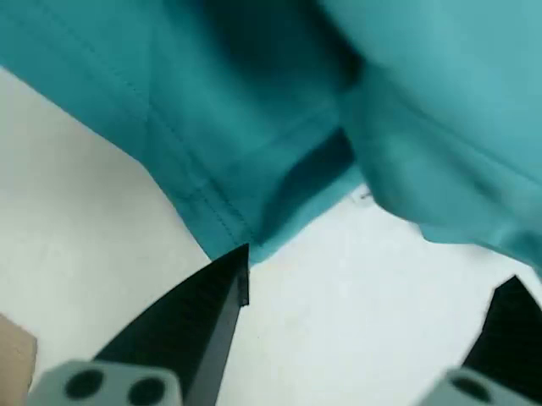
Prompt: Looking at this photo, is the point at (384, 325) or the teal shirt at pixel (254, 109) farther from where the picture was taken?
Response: The point at (384, 325) is deeper.

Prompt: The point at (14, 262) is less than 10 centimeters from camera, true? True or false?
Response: False.

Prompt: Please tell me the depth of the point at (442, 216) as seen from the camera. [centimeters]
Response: Looks like 15.1 centimeters.

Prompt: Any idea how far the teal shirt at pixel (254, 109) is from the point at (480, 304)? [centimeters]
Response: 13.4 centimeters

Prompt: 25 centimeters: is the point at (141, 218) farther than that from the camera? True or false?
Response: False.

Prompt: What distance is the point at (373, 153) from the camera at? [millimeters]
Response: The camera is 137 millimeters from the point at (373, 153).

